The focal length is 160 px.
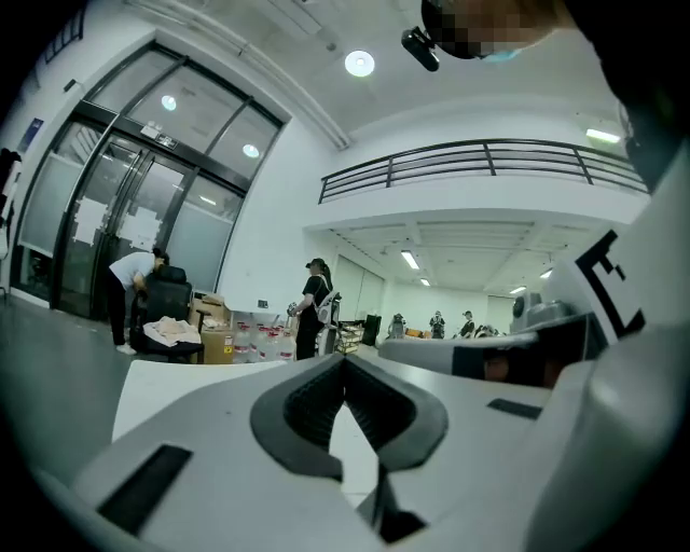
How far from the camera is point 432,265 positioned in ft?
13.592

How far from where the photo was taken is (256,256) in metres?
2.383

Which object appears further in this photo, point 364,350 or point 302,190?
point 364,350

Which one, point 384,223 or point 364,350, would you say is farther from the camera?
point 364,350

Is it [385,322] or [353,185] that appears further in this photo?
[385,322]

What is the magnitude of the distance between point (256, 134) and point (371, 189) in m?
2.470

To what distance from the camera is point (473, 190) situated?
1.434 meters

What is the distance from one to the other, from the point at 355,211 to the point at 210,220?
225.5 centimetres

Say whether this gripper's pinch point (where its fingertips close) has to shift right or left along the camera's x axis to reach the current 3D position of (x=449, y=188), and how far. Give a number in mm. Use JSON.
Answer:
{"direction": "right", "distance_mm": 1246}

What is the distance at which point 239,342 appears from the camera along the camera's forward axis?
179.6cm

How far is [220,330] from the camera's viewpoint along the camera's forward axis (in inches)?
60.40

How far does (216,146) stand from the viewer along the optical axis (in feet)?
5.861

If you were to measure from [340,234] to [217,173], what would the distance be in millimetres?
2714

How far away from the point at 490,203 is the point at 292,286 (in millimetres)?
3179

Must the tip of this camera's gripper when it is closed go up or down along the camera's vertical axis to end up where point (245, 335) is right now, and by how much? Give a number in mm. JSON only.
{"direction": "down", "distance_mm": 739}

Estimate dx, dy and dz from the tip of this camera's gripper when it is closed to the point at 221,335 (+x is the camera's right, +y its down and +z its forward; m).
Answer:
(-1.339, 0.603, 1.354)

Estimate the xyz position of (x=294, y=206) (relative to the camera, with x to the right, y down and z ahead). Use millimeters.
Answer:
(-931, -1307, 2867)

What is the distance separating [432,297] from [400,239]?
3166mm

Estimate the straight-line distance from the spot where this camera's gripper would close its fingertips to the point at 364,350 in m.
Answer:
4.781

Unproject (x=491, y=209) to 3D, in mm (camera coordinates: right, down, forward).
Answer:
(1589, -714, 1334)

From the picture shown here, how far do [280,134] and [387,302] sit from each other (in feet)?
19.782

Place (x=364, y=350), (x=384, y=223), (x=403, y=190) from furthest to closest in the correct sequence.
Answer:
(x=364, y=350) → (x=384, y=223) → (x=403, y=190)

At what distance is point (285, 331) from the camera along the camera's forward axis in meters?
2.206

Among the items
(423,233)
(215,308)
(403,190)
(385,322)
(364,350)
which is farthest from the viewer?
(385,322)

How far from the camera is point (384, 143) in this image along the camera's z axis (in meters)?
2.649

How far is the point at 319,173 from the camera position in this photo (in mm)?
3245

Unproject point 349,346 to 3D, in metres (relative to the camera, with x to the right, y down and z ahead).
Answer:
(0.153, 1.931, 4.194)
